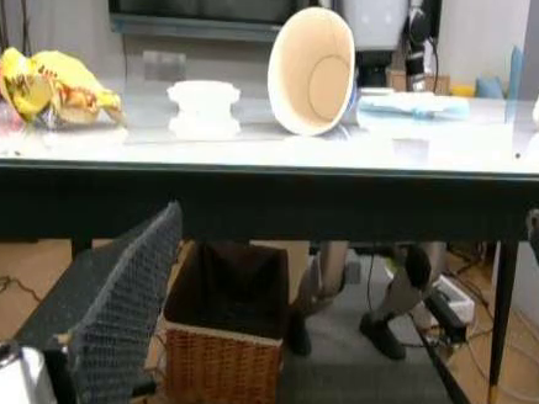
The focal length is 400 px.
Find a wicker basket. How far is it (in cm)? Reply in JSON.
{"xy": [222, 345], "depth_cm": 102.1}
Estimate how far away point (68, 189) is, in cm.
26.7
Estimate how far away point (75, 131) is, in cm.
33.7
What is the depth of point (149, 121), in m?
0.411
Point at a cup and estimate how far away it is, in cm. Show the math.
Pixel: (312, 69)
Edges: (268, 70), (354, 70)
Size in the image = 354 - 268 = 86 px
Real size: about 8.4 cm
Distance from the camera = focal length * real size / size in the image = 400 * 8.4 / 86 = 39.1 cm
